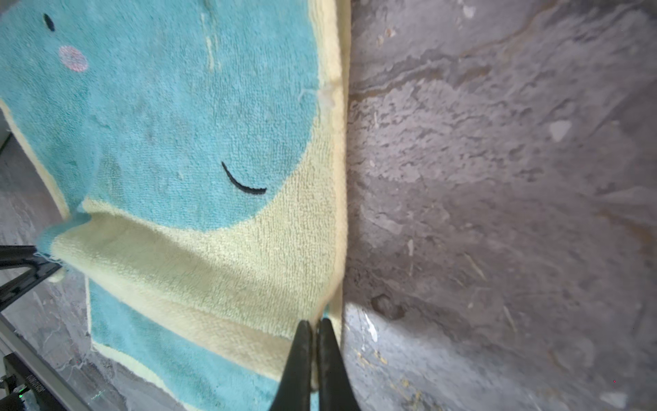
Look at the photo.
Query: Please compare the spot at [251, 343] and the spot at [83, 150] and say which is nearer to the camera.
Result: spot at [251, 343]
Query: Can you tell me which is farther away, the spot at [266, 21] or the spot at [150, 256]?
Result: spot at [150, 256]
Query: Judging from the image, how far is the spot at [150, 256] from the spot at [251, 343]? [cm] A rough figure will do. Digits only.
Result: 8
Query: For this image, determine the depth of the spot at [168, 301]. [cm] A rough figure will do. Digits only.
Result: 12
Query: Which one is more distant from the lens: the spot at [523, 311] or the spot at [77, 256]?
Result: spot at [77, 256]
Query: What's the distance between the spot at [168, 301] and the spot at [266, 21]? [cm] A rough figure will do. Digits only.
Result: 14
